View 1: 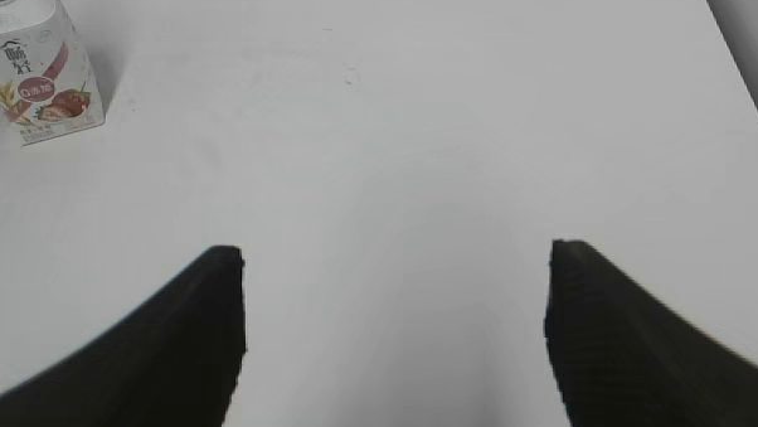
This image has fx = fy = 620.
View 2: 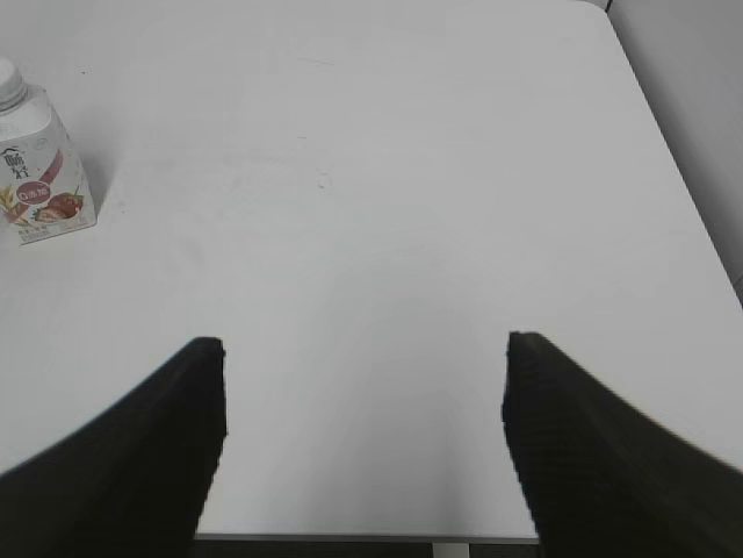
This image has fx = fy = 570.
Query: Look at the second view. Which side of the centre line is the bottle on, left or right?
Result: Left
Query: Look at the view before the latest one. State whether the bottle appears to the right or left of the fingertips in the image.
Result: Left
